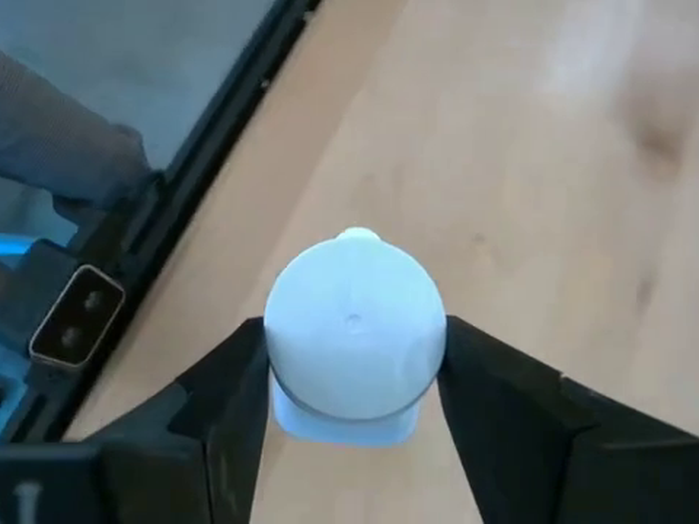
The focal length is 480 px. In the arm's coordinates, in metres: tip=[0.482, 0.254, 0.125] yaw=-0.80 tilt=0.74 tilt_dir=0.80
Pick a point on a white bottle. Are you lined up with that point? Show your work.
White bottle: at (354, 306)
Going straight down, the gripper lands at: (353, 342)
Gap right in the picture ≈ 0.000 m
Gap up in the picture ≈ 0.006 m
Picture right, in the arm's axes = (cos(yaw), sin(yaw)) = (cos(-0.80), sin(-0.80)) = (0.697, -0.717)
Picture up, in the arm's axes = (-sin(yaw), cos(yaw)) = (0.717, 0.697)
Move = gap right × picture right + gap up × picture up = 0.000 × (0.697, -0.717) + 0.006 × (0.717, 0.697) = (0.004, 0.004) m
Target = tip + move = (0.482, 0.254) + (0.004, 0.004) = (0.486, 0.258) m
Distance to move = √(0.004² + 0.004²) = 0.006 m
Lined up (within 0.02 m)? 0.006 < 0.02, so yes
